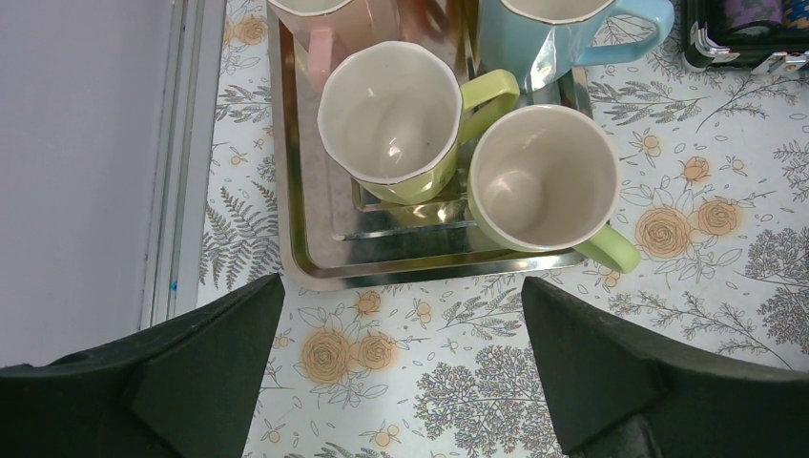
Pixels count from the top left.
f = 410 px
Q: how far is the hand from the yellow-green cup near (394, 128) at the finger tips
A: About 0.200 meters.
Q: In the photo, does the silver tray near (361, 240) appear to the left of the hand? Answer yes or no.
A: Yes.
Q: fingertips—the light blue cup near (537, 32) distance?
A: About 0.178 meters.
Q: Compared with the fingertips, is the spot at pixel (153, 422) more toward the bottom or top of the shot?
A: Bottom.
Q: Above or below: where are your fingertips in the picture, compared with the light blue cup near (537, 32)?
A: Below.
